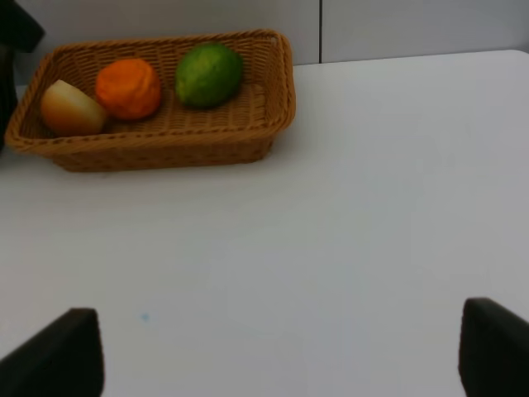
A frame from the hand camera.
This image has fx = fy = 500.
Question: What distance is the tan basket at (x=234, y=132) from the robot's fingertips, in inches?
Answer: 15

